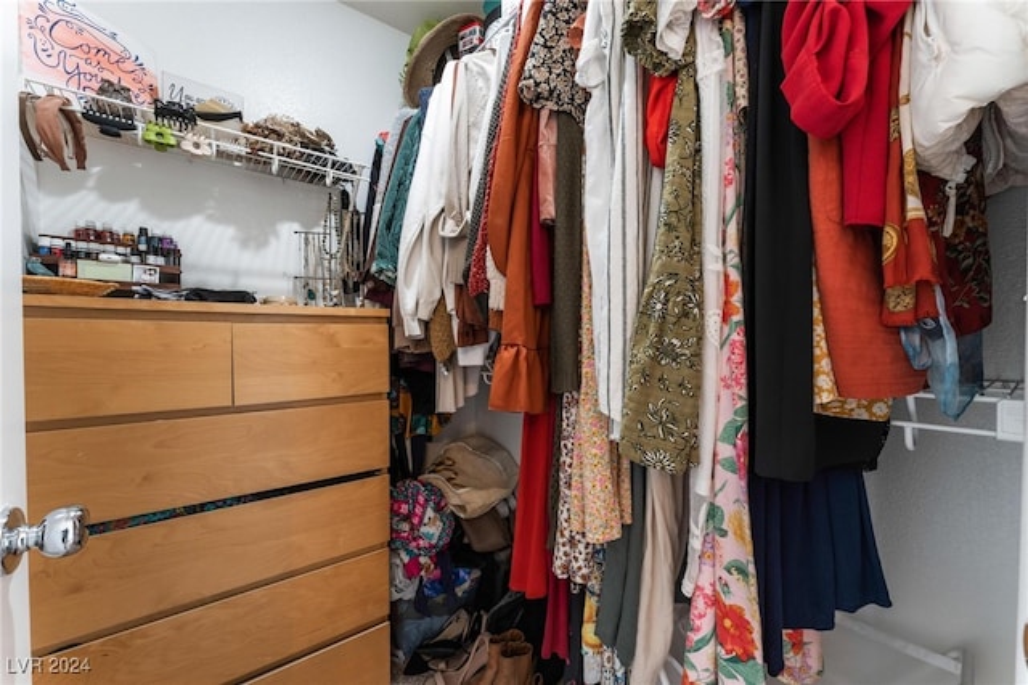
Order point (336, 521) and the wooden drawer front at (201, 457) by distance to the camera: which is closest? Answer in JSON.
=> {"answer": "wooden drawer front at (201, 457)"}
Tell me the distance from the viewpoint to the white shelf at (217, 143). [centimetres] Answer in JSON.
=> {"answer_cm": 135.2}
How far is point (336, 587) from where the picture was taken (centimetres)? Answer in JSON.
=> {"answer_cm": 128.4}
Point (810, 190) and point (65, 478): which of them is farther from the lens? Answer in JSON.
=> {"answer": "point (65, 478)"}
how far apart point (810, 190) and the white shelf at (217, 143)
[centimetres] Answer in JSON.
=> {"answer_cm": 132.5}
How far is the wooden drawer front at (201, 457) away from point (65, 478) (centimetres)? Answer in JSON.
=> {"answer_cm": 21.4}
